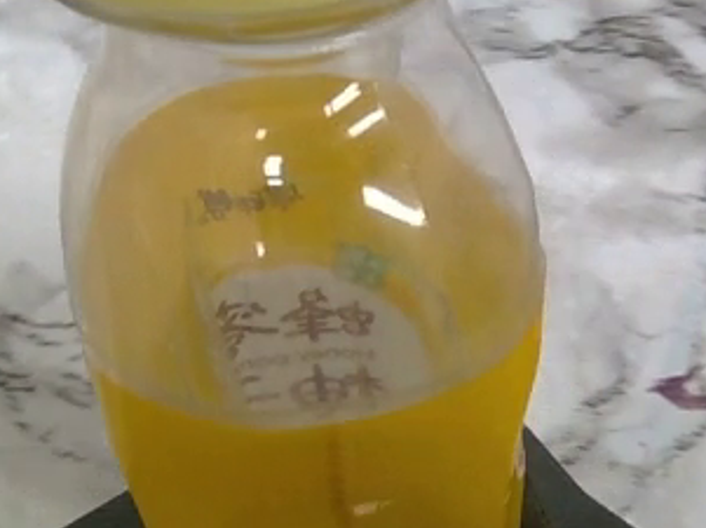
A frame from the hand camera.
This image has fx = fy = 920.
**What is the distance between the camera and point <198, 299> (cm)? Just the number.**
7.6

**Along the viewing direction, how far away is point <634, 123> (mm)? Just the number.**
269

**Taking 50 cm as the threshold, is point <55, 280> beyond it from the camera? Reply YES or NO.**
NO

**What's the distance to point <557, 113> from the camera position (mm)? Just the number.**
263

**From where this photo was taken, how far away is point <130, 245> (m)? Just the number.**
0.078

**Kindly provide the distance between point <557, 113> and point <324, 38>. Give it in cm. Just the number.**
20.2

